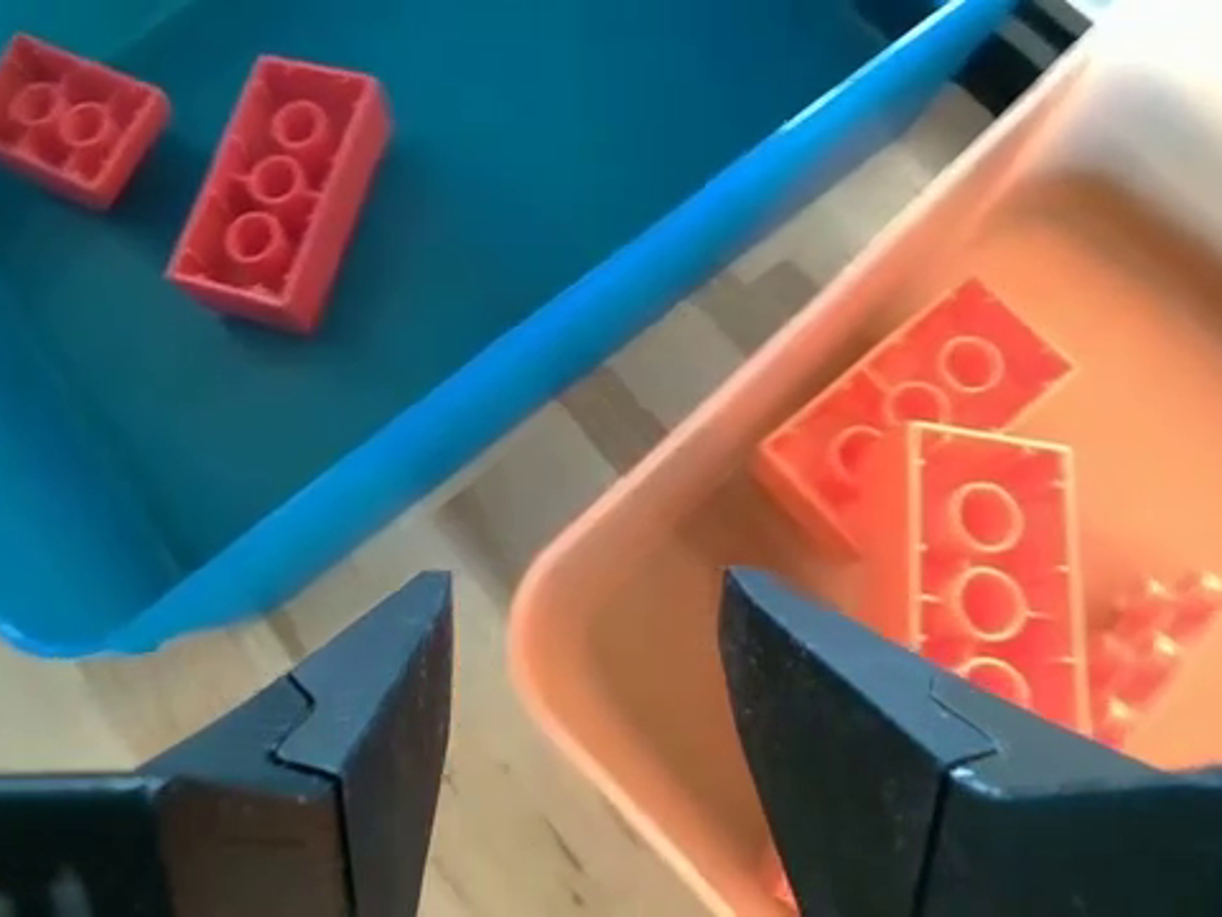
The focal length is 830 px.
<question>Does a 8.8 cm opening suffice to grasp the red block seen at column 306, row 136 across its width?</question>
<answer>Yep.</answer>
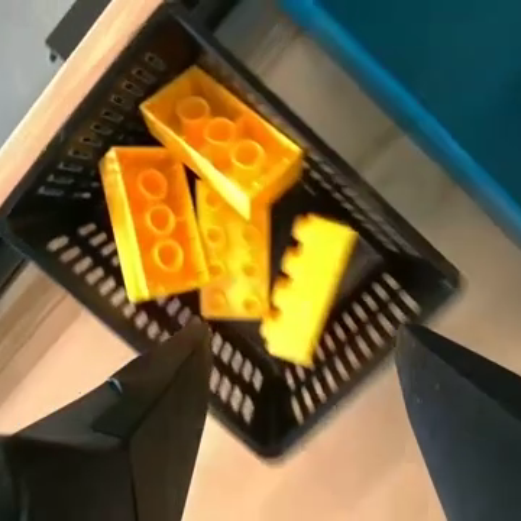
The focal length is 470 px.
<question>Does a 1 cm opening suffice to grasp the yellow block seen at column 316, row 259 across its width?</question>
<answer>Nope.</answer>
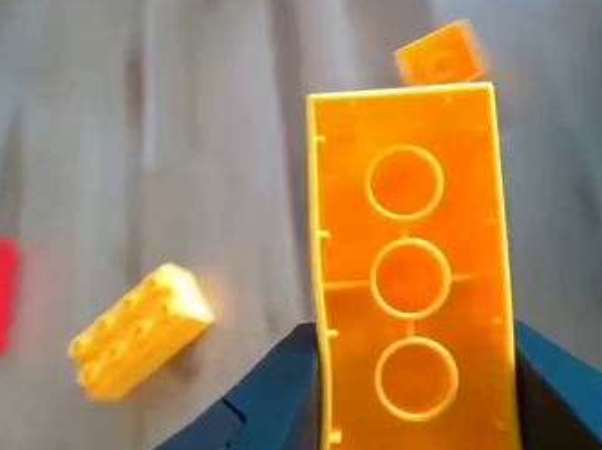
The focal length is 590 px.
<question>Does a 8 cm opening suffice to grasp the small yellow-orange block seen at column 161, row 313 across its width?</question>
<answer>Yep.</answer>
